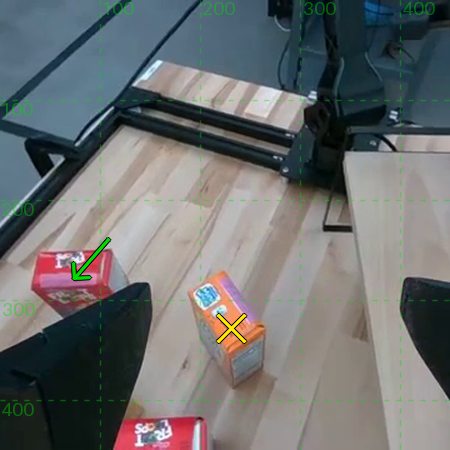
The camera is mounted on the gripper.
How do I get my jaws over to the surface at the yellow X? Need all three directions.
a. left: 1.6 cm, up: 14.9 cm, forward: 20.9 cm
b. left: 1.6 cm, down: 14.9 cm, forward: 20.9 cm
b
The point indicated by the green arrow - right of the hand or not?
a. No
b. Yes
a
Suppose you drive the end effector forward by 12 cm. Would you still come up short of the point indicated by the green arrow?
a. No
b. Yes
b
